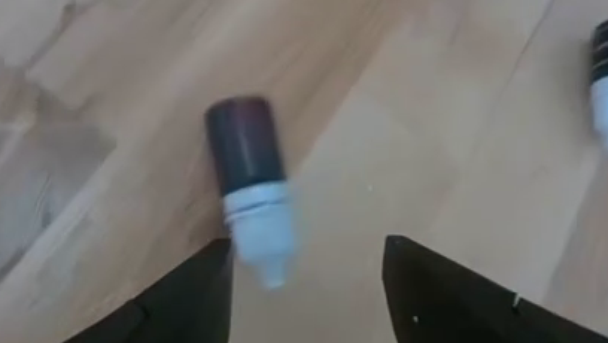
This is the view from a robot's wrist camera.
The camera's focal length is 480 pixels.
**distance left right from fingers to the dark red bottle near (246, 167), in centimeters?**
1.6 centimeters to the left

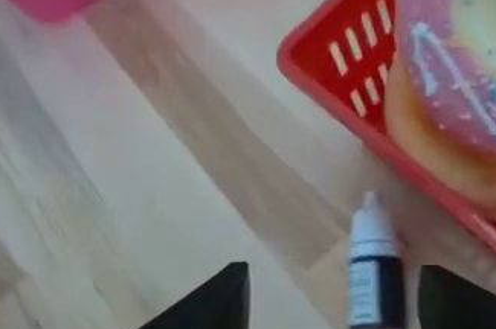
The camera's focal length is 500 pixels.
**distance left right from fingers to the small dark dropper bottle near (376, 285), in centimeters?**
1.7 centimeters to the right

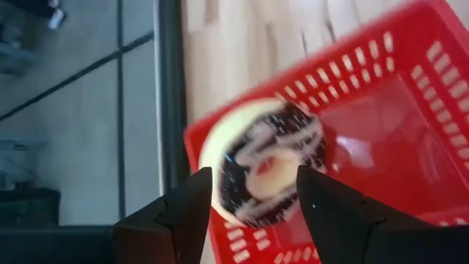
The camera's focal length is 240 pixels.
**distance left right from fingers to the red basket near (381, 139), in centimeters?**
8.4 centimeters to the right

